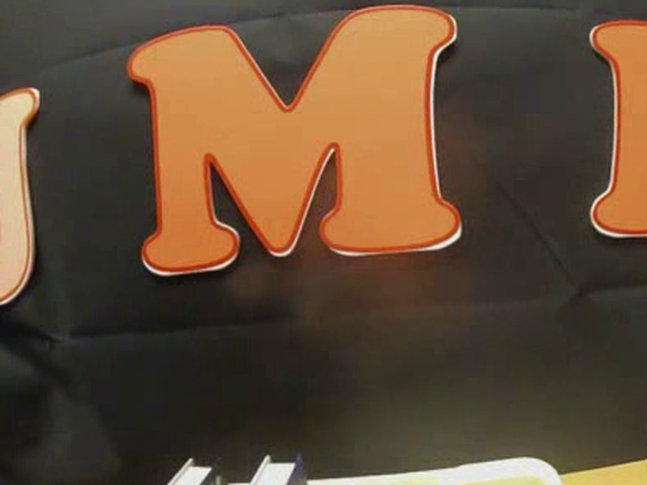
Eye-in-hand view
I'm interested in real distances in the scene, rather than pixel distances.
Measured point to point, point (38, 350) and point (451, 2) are 68.7cm apart.
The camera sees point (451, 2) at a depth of 52.5cm.
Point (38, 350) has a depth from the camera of 63.2cm.
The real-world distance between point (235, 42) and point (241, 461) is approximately 56.7cm.
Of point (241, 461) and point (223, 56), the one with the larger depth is point (241, 461).
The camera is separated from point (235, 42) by 54.2cm.
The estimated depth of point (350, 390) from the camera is 59.6cm.
